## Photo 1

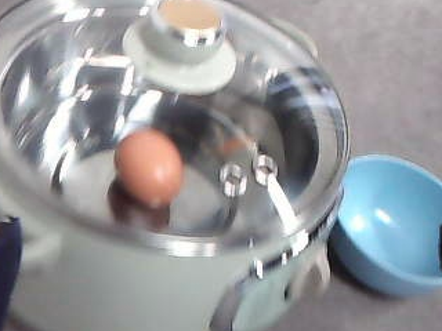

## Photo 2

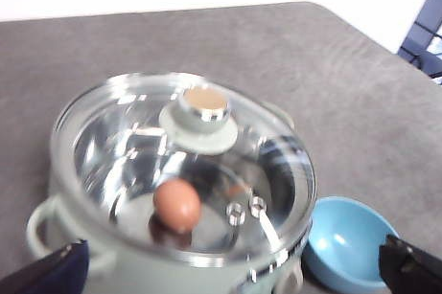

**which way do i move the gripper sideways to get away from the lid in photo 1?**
right

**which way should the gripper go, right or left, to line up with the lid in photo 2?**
left

